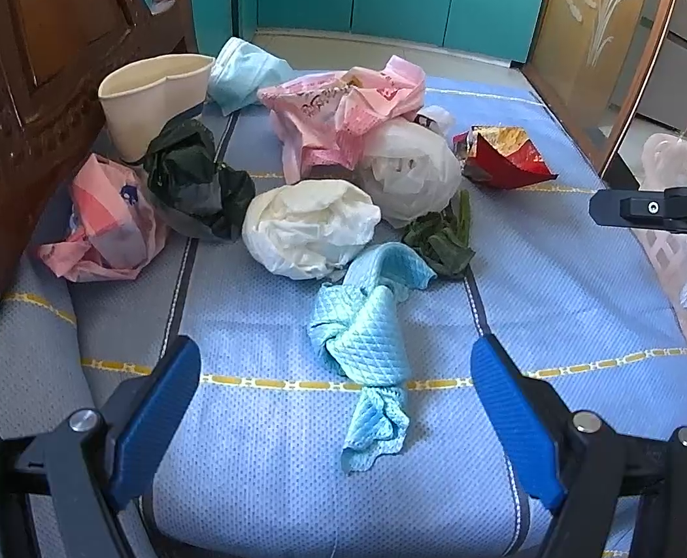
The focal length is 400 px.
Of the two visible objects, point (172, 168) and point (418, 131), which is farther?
point (418, 131)

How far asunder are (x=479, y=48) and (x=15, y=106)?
6.165 feet

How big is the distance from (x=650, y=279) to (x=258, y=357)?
0.268 meters

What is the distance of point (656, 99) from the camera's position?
1.422 meters

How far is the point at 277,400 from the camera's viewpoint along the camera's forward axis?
17.8 centimetres

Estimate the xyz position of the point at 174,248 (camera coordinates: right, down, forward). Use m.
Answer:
(-0.103, -0.017, 0.229)

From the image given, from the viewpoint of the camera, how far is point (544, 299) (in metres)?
0.219

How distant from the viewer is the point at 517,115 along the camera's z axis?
36.0 centimetres

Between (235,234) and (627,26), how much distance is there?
4.366 ft

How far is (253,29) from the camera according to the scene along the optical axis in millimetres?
1418

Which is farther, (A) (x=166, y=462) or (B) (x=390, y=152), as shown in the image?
(B) (x=390, y=152)

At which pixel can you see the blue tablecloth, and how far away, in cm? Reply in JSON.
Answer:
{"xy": [546, 285], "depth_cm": 22.5}

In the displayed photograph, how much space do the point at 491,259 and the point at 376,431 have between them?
0.425 ft

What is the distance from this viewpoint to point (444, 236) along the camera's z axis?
0.744ft

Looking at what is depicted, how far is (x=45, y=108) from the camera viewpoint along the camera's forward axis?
0.496ft

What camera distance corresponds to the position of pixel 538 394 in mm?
84

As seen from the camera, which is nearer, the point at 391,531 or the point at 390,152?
the point at 391,531

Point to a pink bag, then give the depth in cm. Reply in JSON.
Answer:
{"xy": [344, 109], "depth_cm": 21.2}

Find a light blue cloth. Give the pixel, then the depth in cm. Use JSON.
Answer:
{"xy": [370, 338], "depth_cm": 16.6}

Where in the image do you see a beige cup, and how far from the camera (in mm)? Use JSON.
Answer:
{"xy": [154, 102], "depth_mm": 205}

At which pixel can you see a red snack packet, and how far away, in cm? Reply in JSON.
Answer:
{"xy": [504, 155], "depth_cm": 26.7}

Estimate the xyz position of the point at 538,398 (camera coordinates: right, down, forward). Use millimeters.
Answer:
(45, 29, 82)
